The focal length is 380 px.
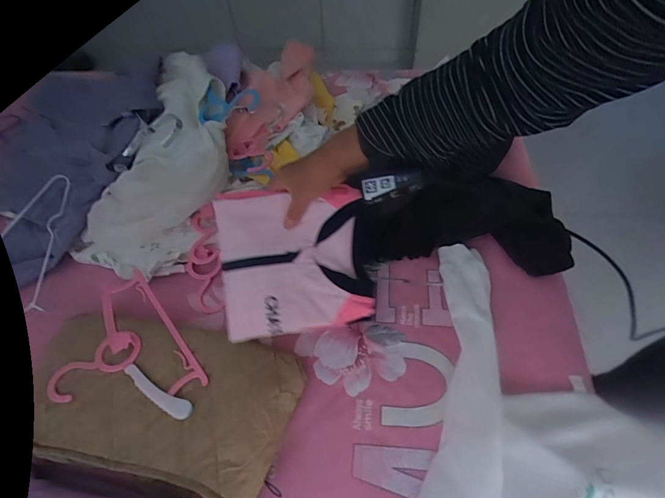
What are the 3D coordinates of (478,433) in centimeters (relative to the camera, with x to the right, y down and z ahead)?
(15.8, 19.9, 41.3)

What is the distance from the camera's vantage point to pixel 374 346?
51.5 centimetres

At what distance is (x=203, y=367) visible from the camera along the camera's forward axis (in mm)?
471

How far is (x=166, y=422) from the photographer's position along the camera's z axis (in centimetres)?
43.4

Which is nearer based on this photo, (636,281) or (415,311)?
(415,311)

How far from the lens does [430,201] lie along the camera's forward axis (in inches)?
23.27

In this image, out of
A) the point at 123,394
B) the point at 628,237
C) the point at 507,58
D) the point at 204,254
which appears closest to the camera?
the point at 507,58

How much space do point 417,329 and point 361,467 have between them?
187mm

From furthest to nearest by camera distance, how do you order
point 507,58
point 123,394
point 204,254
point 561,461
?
point 204,254, point 123,394, point 561,461, point 507,58

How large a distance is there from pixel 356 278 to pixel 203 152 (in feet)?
1.026

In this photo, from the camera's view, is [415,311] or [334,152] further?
[415,311]

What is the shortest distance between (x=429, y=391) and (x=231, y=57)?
70.9 cm

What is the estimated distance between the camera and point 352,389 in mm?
483

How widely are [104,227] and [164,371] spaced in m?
0.274

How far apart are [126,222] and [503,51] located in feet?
1.801

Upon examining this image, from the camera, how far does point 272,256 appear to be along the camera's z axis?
0.465 metres

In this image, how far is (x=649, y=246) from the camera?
1.166m

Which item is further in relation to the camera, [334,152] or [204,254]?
[204,254]

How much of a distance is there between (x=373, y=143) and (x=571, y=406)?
384mm

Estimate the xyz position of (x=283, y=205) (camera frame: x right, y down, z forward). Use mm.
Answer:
(-60, -54, 469)

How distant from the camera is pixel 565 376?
18.94 inches

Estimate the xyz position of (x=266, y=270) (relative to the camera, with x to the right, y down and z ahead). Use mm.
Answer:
(-80, 26, 462)

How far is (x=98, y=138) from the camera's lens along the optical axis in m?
0.689
